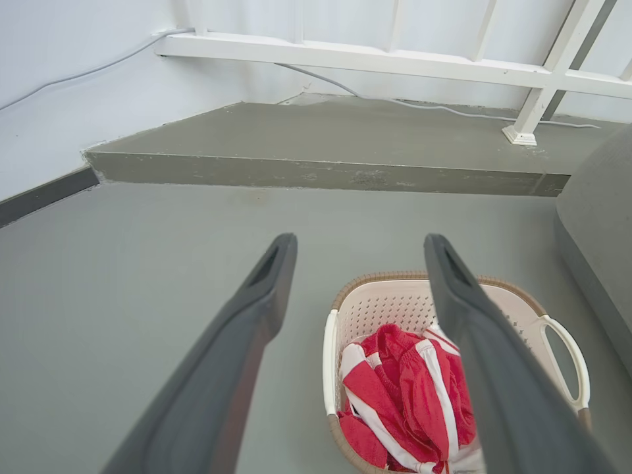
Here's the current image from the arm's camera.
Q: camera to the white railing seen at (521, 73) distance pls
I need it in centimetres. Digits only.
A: 65.8
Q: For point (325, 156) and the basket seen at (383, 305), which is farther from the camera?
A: point (325, 156)
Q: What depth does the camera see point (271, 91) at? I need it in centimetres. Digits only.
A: 89.1
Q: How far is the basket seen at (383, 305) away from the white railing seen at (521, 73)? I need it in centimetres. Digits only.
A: 62.5
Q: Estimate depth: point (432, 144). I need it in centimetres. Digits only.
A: 76.0
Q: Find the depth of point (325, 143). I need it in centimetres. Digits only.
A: 74.1
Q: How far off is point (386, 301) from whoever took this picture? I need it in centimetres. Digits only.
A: 45.3
